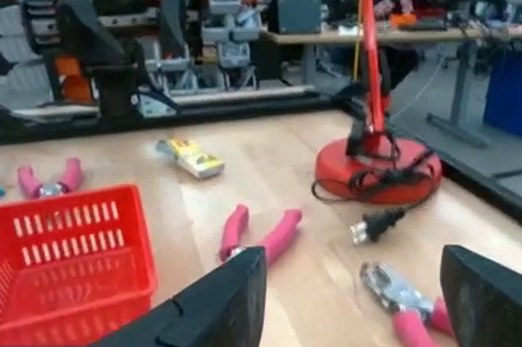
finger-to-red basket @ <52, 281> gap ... 30 centimetres
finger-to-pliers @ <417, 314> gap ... 20 centimetres
